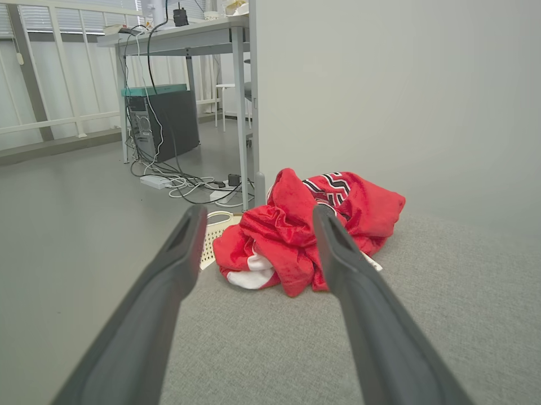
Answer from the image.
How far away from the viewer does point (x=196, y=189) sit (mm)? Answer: Maybe 1516 millimetres.
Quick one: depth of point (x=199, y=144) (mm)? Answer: Roughly 2350 millimetres.
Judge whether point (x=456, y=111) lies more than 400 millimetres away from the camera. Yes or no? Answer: Yes
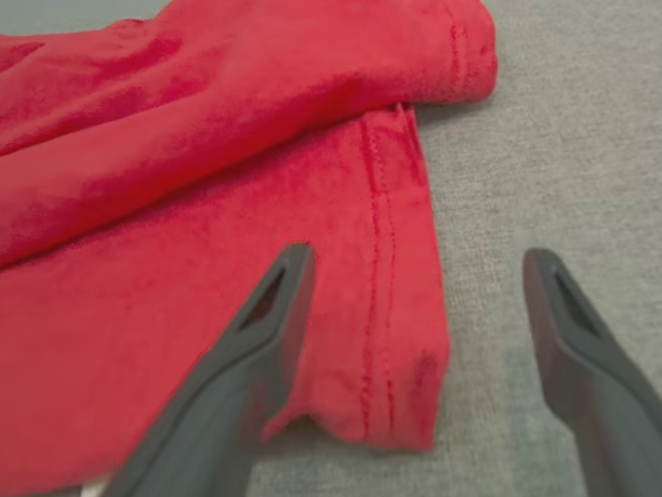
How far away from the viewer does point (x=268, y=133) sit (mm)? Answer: Maybe 161 millimetres.
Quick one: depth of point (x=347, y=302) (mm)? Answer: Roughly 129 millimetres.
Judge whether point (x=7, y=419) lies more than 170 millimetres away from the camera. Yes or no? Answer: No
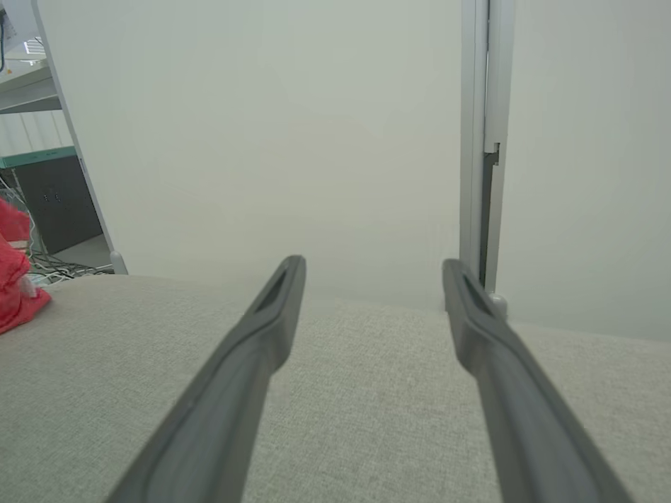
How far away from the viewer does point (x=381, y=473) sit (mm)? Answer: Maybe 184 millimetres.
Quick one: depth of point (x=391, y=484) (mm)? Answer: Roughly 178 millimetres.
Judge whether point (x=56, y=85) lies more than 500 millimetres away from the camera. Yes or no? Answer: Yes
